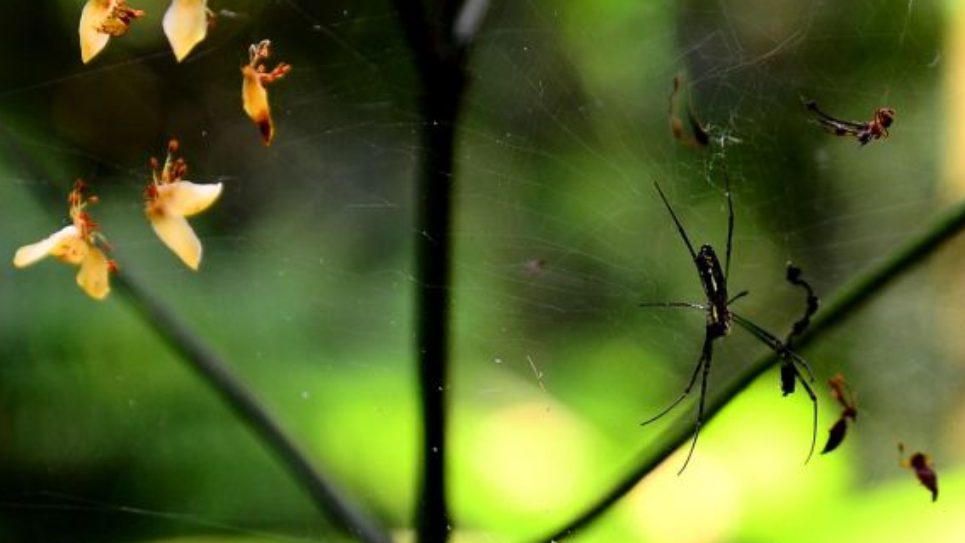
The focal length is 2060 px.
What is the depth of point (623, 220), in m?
0.563
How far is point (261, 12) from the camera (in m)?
0.565
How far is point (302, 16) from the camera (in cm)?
56.7
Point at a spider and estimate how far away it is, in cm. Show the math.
Position in the image: (725, 320)
Opposite edges: (656, 181), (809, 457)
Apparent size = √((809 − 656)² + (457 − 181)²) = 316 px
Physical size ≈ 8.2 cm
Depth = focal length × physical size / apparent size = 2060 × 8.2 / 316 = 53.5 cm
